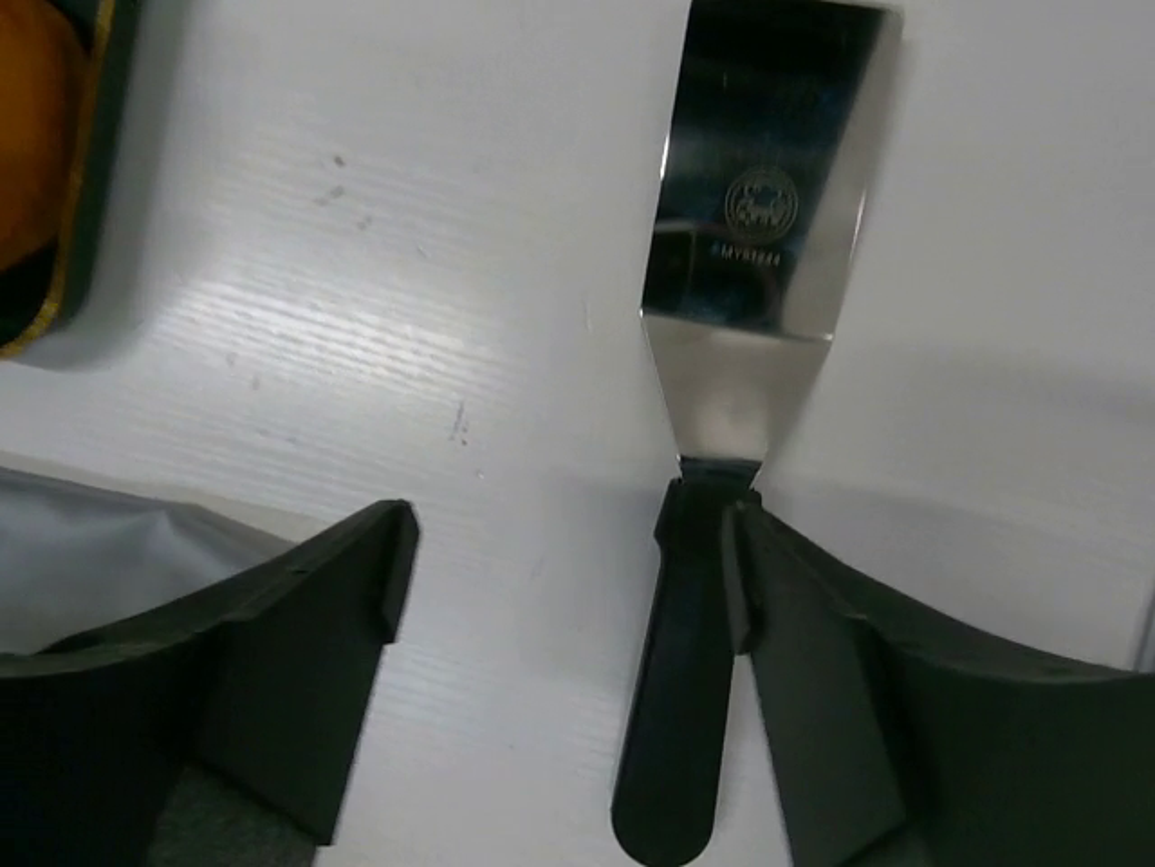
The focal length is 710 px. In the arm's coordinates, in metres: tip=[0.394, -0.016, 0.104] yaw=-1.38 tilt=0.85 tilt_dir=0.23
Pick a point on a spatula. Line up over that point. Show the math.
Spatula: at (758, 271)
Where the gripper would land: (587, 481)
Gap right in the image ≈ 0.054 m
Gap up in the image ≈ 0.067 m
Image right, in the arm's axes = (cos(yaw), sin(yaw)) = (cos(-1.38), sin(-1.38)) = (0.190, -0.982)
Image up, in the arm's axes = (-sin(yaw), cos(yaw)) = (0.982, 0.190)
Move = gap right * image right + gap up * image up = 0.054 * (0.190, -0.982) + 0.067 * (0.982, 0.190) = (0.076, -0.040) m
Target = tip + move = (0.394, -0.016) + (0.076, -0.040) = (0.470, -0.056) m
Distance to move = sqrt(0.076^2 + (-0.040)^2) = 0.086 m
Lined up already (within 0.02 m)? 0.086 >= 0.02, so no
